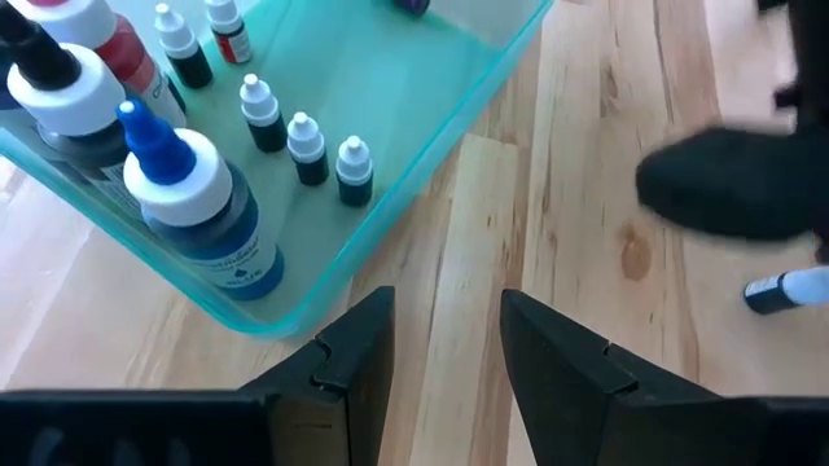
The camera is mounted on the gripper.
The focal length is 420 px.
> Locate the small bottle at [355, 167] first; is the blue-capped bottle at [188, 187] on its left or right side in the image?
left
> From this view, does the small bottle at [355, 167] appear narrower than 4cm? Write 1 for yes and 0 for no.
1
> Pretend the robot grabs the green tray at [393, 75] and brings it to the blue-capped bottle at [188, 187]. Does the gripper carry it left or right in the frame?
left
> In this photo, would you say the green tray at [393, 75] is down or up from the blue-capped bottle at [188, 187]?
up
